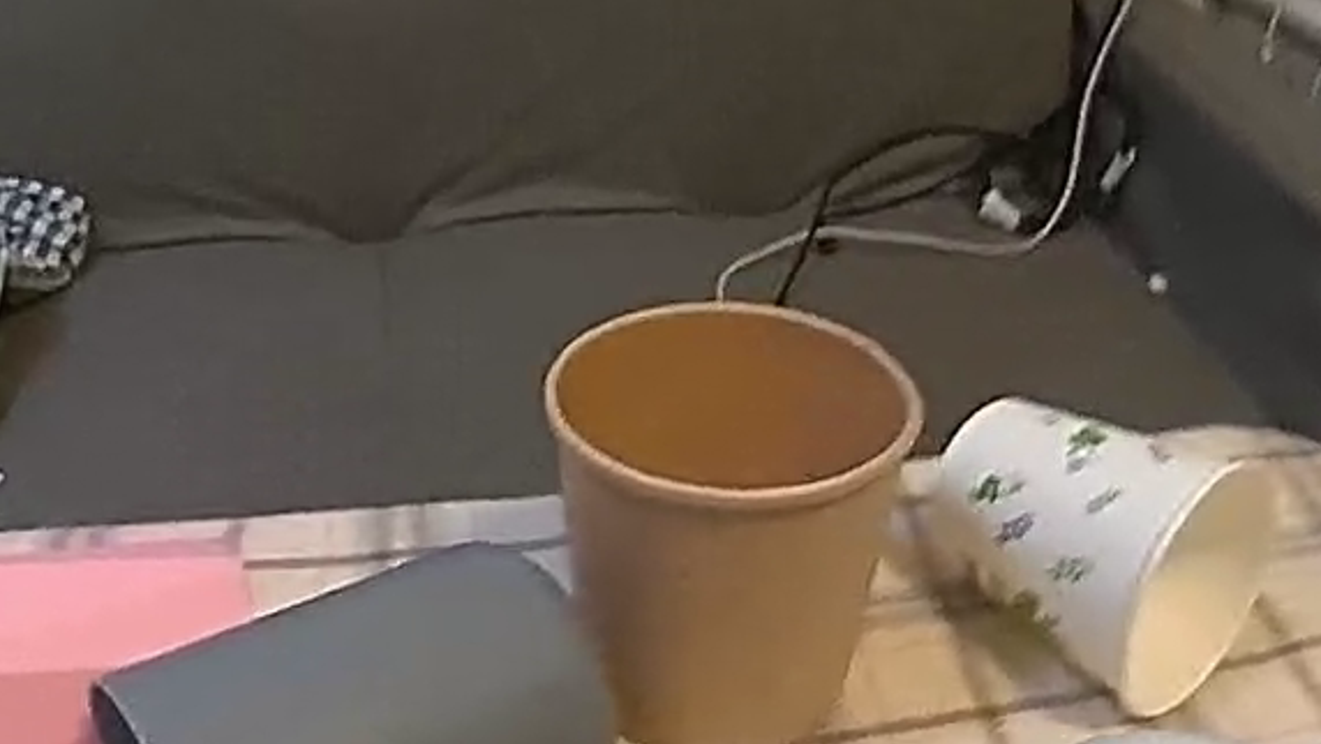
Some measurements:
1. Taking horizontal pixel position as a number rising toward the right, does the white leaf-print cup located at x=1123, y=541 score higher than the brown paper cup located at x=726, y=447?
yes
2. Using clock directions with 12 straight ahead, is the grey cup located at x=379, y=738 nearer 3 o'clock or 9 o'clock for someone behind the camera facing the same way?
9 o'clock
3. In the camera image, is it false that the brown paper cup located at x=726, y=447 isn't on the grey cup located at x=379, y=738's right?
yes
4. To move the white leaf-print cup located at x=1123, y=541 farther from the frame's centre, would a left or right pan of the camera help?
left
